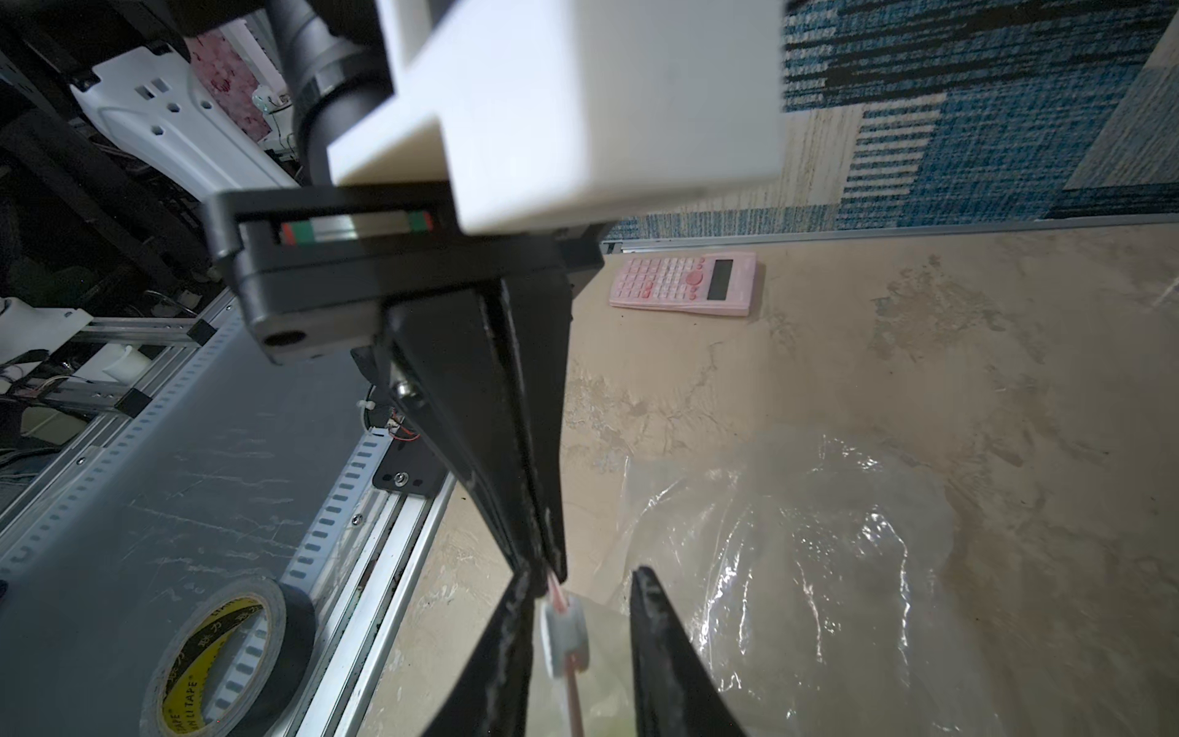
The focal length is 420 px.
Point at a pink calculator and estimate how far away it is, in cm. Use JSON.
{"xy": [706, 285], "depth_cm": 44.6}
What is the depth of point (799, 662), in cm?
25.3
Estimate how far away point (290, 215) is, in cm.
8.5
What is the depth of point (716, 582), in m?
0.288
